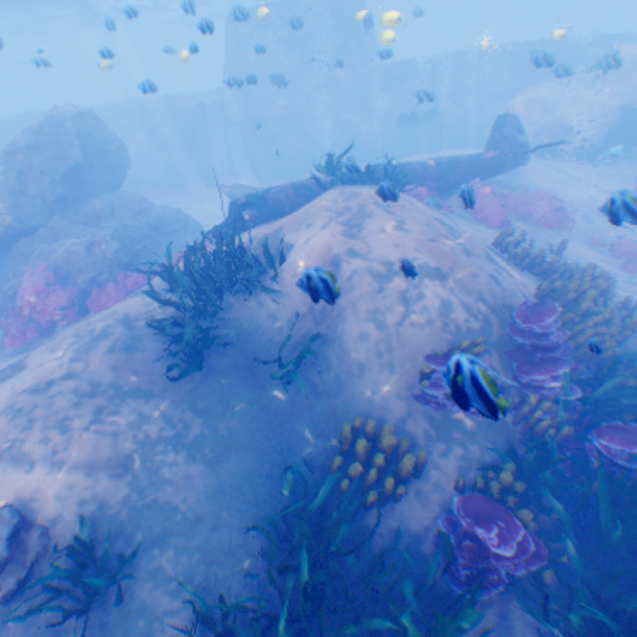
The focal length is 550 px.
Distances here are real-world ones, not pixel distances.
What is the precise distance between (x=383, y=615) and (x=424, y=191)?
37.0ft

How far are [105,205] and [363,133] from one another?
19.0 m

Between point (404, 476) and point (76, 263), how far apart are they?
11.3 m

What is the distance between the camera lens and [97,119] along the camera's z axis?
2227 centimetres

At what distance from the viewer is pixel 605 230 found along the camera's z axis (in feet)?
63.9

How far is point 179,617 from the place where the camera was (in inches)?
274

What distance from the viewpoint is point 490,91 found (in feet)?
106

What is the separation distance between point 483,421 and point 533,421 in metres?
0.70

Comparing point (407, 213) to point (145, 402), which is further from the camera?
point (407, 213)

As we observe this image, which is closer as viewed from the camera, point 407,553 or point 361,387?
point 407,553

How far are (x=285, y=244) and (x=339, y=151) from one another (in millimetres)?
23978

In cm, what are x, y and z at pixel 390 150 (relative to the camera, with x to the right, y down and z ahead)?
(425, -1030, 3308)

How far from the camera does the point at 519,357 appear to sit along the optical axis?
992cm

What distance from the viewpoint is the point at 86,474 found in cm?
803

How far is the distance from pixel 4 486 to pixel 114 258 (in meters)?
8.54

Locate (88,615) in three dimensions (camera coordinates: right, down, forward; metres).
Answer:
(-2.86, 3.60, 6.97)

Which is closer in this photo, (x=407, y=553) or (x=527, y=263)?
(x=407, y=553)

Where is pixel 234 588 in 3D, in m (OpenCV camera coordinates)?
(-1.10, 3.27, 7.24)

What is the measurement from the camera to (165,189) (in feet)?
104

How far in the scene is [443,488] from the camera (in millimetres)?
8579

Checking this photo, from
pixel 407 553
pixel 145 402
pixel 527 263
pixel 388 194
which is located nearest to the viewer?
pixel 407 553

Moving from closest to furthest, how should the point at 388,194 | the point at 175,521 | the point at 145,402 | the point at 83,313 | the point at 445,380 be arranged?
1. the point at 445,380
2. the point at 175,521
3. the point at 145,402
4. the point at 388,194
5. the point at 83,313

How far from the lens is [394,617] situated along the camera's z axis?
6714 mm
